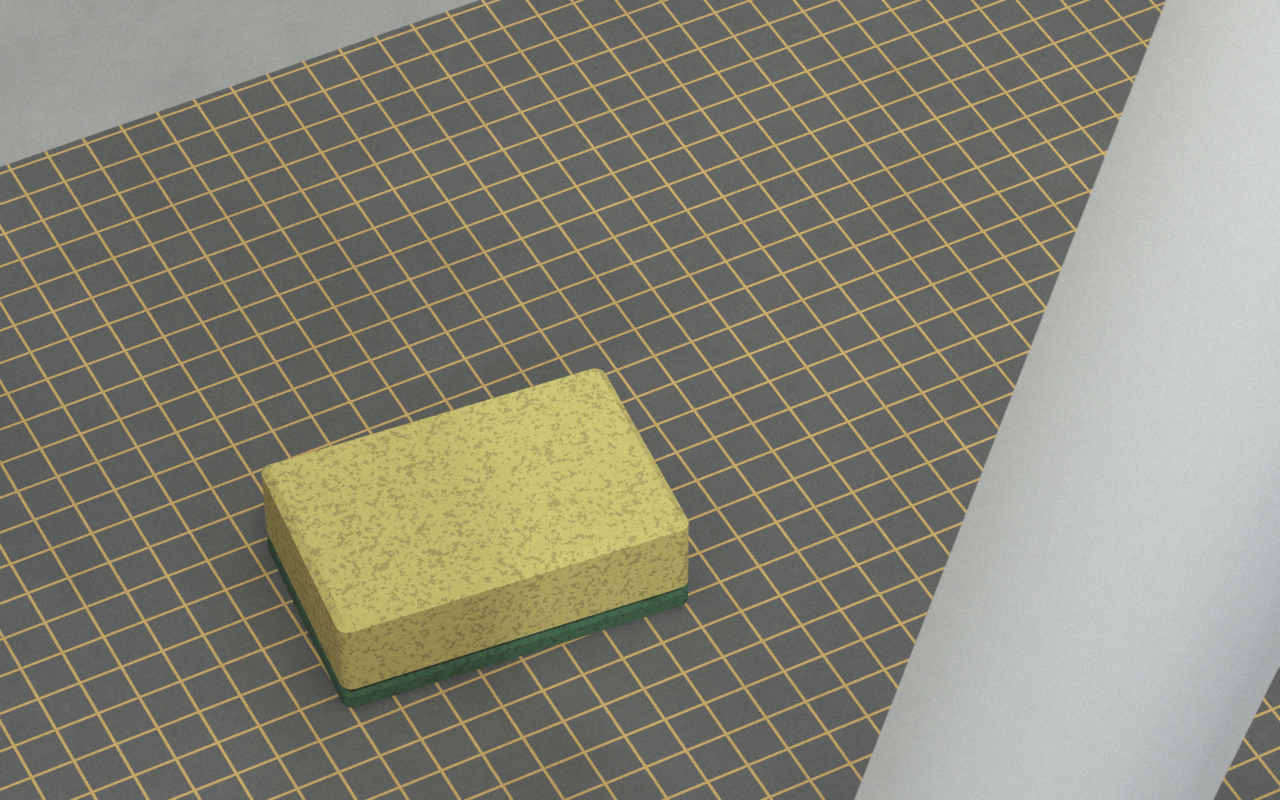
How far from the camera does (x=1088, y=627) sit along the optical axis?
722mm

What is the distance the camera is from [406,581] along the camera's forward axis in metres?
1.197

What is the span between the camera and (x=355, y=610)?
1190 mm

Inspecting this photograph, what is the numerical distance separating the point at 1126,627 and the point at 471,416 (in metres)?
0.529

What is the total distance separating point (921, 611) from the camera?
1.231 m

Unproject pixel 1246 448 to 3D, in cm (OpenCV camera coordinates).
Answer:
(8.5, 0.7, 68.3)

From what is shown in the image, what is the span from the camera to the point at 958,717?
0.757m

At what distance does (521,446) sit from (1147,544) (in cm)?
53.4

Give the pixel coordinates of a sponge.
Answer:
(475,536)

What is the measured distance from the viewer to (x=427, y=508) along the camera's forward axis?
3.981 ft

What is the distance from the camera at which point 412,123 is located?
4.445 ft

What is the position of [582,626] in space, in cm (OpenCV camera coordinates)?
(-1.4, 5.6, 122.1)

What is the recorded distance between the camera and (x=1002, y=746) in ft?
2.466

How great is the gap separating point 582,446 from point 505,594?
0.048 metres

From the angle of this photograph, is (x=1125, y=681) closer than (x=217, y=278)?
Yes

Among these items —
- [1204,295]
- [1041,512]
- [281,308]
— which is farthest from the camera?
[281,308]

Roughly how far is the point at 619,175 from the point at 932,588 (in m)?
0.170

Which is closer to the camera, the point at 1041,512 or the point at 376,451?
the point at 1041,512
